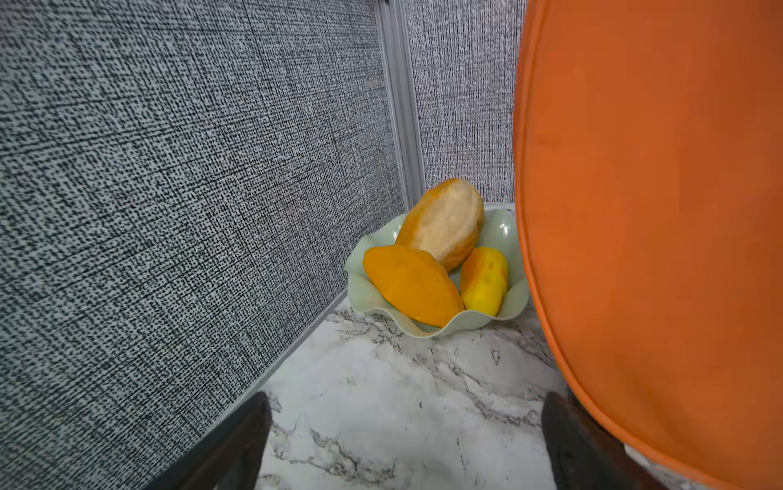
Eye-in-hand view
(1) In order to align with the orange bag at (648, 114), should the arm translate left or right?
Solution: Right
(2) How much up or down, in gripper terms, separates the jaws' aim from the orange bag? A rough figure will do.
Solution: Up by 3 inches
